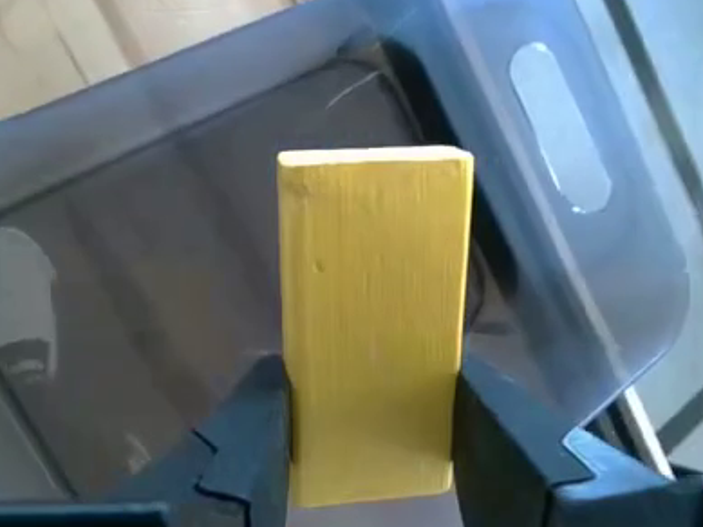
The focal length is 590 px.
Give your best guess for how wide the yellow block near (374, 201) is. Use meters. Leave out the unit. 0.029
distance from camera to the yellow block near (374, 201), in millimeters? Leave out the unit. 89
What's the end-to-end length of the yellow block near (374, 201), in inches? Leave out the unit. 2.3
